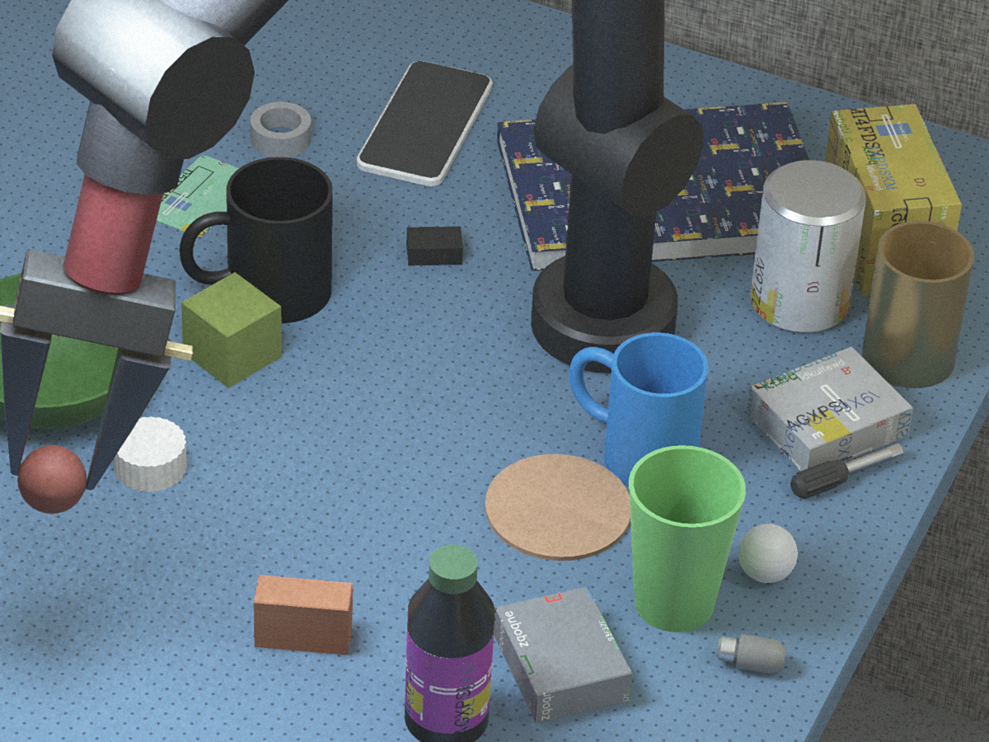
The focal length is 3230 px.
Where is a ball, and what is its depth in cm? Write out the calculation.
Position in the image: (767, 553)
Edge pixels: (738, 553), (797, 553)
Apparent size = 797 − 738 = 59 px
Physical size ≈ 3.9 cm
Depth = focal length × physical size / apparent size = 3230 × 3.9 / 59 = 213.5 cm
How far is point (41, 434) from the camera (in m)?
2.261
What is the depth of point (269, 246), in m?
2.310
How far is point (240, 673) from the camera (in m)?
2.102
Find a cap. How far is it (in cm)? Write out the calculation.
Position in the image: (152, 456)
Edge pixels: (134, 489), (175, 425)
Apparent size = √((175 − 134)² + (489 − 425)²) = 76 px
Physical size ≈ 5.3 cm
Depth = focal length × physical size / apparent size = 3230 × 5.3 / 76 = 225.2 cm
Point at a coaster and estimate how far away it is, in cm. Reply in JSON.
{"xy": [558, 507], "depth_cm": 222.2}
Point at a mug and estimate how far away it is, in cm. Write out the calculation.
Position in the image: (917, 303)
Edge pixels: (903, 387), (931, 222)
Apparent size = √((931 − 903)² + (387 − 222)²) = 167 px
Physical size ≈ 12.1 cm
Depth = focal length × physical size / apparent size = 3230 × 12.1 / 167 = 234.0 cm
